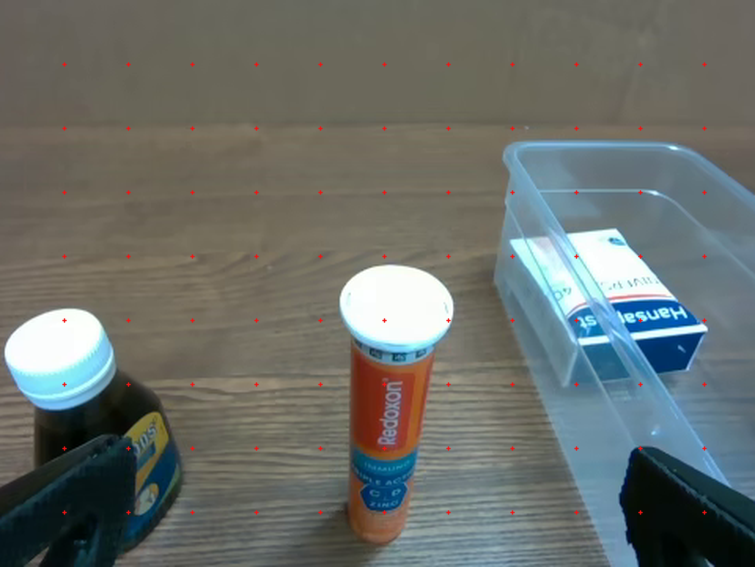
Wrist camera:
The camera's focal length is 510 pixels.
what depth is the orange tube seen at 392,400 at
15.4cm.
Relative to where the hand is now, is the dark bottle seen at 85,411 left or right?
Left.
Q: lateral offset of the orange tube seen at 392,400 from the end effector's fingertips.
Right by 0.5cm.
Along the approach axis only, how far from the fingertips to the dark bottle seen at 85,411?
6.8cm.
